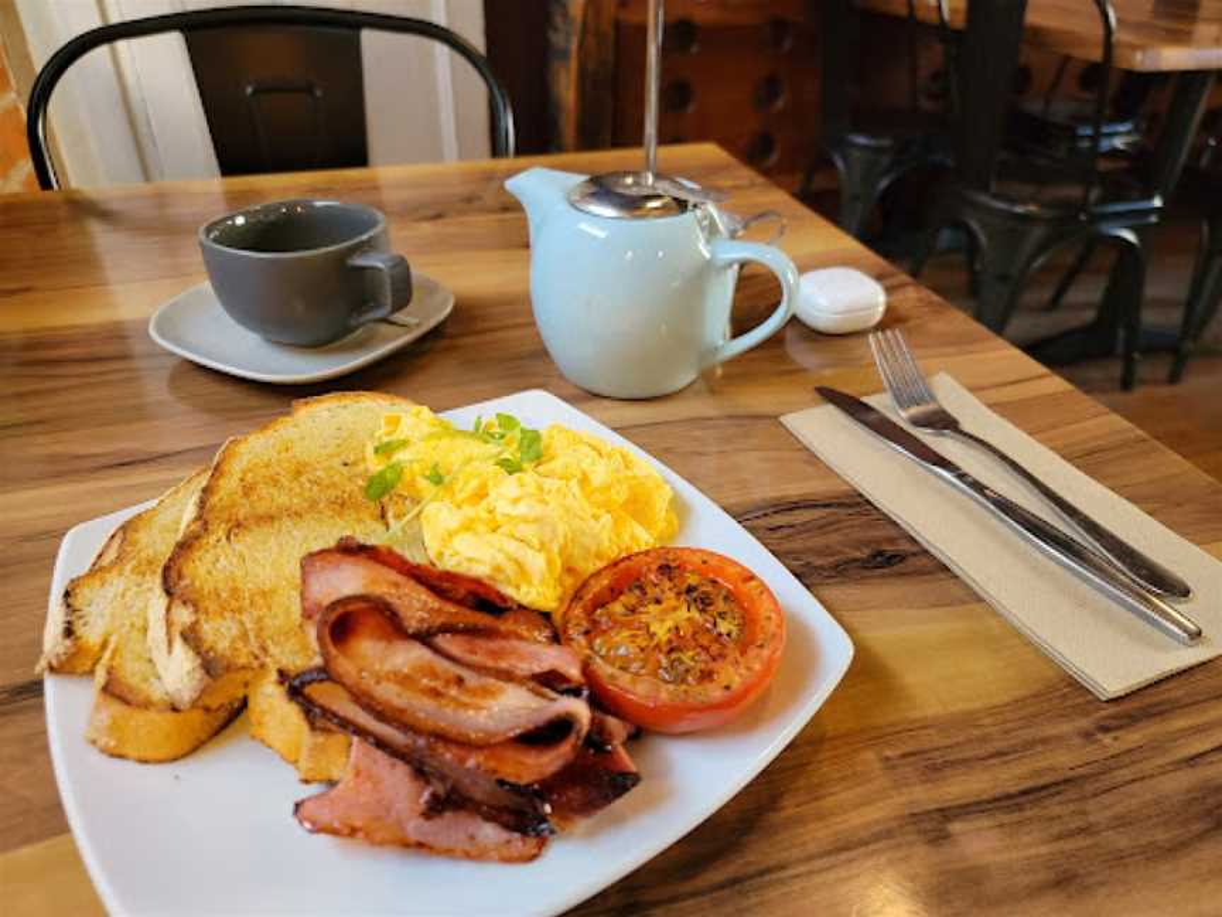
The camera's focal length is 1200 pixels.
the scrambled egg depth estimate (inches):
16.5
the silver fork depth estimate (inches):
21.3
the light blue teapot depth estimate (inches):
20.8
